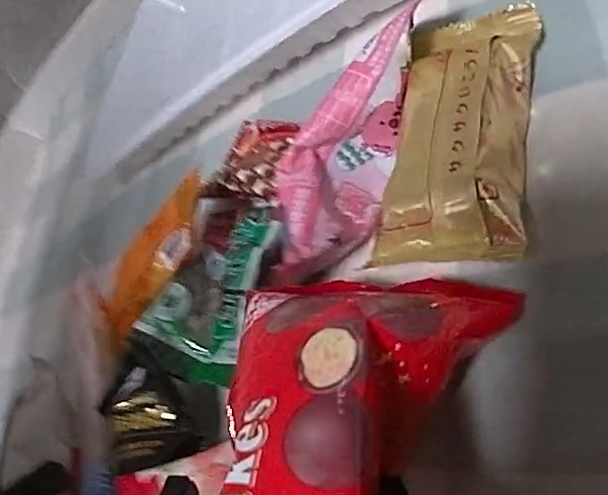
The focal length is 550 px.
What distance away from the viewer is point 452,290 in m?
0.126

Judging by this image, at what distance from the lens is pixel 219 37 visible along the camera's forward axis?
1.071ft

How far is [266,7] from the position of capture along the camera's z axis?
0.294 m

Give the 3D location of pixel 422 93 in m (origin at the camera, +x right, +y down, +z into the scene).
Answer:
(0.034, -0.046, 0.153)

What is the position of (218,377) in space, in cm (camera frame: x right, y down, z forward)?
(-3.0, 4.4, 18.1)

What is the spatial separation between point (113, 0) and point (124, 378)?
381 millimetres

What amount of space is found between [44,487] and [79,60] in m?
0.451

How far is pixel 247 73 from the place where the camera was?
22.8 cm

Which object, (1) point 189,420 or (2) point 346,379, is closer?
(2) point 346,379

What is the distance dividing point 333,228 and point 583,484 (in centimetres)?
10.1

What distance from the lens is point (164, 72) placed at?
0.382m

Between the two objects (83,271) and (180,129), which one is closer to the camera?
(180,129)

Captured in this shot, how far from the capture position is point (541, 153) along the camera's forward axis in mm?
137

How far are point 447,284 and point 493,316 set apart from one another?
1.4cm

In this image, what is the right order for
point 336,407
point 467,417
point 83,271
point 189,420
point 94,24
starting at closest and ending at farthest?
point 336,407
point 467,417
point 189,420
point 83,271
point 94,24

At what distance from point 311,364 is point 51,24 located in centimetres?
52.8

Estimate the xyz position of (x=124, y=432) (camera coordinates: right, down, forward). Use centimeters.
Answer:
(-7.0, 7.0, 19.3)

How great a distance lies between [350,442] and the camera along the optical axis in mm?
97

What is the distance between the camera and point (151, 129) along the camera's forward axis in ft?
0.924

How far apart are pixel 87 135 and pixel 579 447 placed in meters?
0.492

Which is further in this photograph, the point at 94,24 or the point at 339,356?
the point at 94,24

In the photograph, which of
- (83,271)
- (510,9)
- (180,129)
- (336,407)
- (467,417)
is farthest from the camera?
(83,271)

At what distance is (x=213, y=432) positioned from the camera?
191 mm
